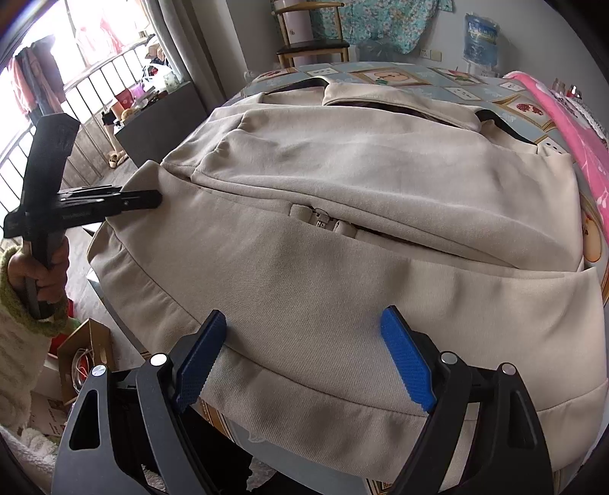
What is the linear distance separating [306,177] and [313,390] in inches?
5.54

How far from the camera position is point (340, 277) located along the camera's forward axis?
127 millimetres

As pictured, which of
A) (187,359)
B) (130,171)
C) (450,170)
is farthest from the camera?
(130,171)

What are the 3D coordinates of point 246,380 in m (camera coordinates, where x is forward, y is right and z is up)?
(0.103, -0.028, -0.065)

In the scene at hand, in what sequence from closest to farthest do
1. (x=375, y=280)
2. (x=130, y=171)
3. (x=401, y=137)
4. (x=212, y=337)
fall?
(x=212, y=337) → (x=375, y=280) → (x=401, y=137) → (x=130, y=171)

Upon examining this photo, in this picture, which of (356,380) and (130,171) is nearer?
(356,380)

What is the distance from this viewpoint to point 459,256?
11.9 cm

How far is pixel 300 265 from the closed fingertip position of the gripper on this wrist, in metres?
0.029

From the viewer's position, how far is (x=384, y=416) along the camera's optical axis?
0.085 meters

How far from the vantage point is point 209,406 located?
12.0cm

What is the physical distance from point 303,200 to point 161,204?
5.62 inches

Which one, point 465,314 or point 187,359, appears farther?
point 465,314

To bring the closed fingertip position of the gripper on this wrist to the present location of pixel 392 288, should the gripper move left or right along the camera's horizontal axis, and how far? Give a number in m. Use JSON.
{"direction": "right", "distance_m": 0.048}

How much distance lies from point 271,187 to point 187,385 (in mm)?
142

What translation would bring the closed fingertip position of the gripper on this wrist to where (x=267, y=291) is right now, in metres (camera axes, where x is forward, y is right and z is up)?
(0.001, -0.020, 0.014)

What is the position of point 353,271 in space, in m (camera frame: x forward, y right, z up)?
(0.128, 0.029, -0.011)

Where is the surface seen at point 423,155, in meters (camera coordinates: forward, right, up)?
(0.173, 0.106, 0.085)

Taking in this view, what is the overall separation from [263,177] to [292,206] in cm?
4.7

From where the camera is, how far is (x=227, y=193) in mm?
182

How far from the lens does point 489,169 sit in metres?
0.146

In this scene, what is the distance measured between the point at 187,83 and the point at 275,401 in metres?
1.567

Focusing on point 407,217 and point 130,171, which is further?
point 130,171

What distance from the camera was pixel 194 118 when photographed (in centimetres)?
119.0

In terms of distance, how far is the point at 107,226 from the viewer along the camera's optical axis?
7.59 inches

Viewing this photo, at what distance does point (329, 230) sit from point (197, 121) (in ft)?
4.942

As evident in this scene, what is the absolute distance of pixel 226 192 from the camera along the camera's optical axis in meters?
0.187

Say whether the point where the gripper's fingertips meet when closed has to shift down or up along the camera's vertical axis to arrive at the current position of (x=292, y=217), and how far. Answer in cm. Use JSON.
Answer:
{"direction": "up", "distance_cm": 5.8}
